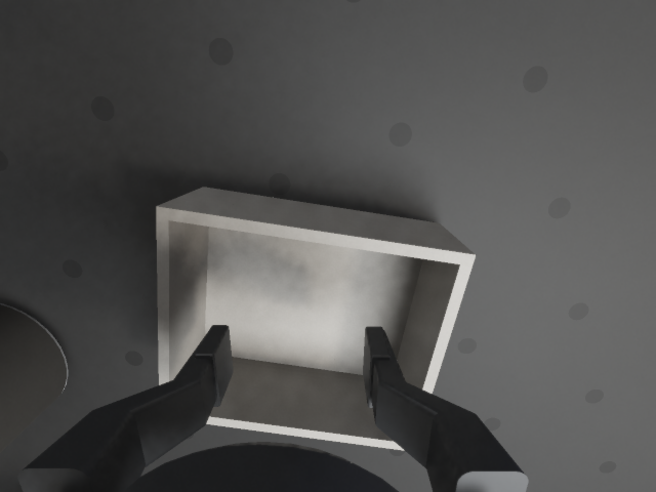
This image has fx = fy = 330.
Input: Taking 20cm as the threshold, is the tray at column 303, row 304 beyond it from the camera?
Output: Nope.
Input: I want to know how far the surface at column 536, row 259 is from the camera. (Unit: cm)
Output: 15.1
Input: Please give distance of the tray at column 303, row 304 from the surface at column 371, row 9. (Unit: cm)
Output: 12.2
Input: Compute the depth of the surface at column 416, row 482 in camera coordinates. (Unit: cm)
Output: 19.7
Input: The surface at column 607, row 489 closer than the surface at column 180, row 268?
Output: Nope.
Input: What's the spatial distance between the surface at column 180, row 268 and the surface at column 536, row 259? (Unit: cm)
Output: 15.1
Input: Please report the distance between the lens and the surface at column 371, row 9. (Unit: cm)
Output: 12.1
